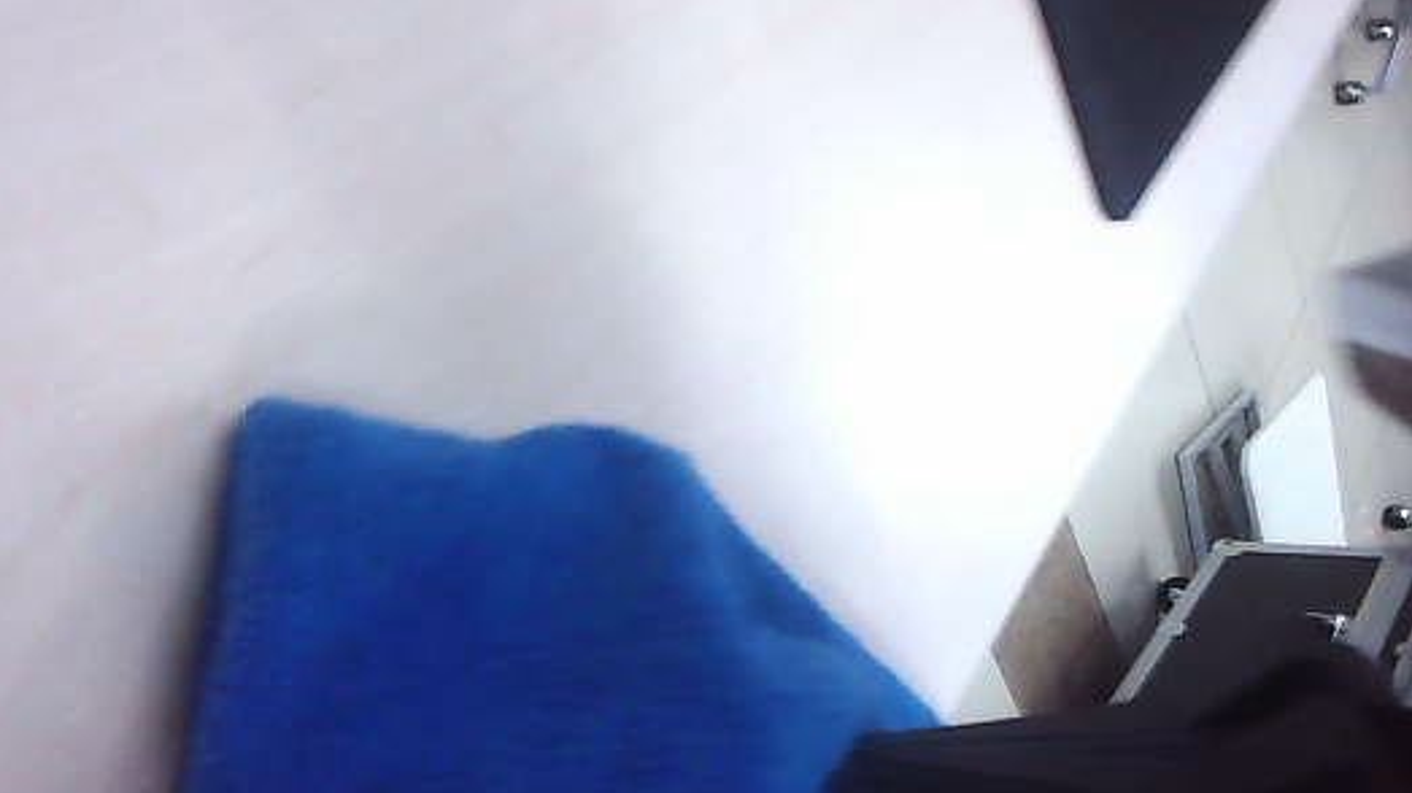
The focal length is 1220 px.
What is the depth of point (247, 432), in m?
0.17
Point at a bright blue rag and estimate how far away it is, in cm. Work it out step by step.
Position in the image: (522, 708)
Edge pixels: (192, 730), (821, 782)
Span in the image = sqrt((821 - 192)^2 + (782 - 730)^2) = 631 px
True span: about 9.2 cm
Depth = focal length * true span / span in the image = 1220 * 9.2 / 631 = 17.8 cm
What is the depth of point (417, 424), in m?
0.20
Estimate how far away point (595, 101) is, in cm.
22.9
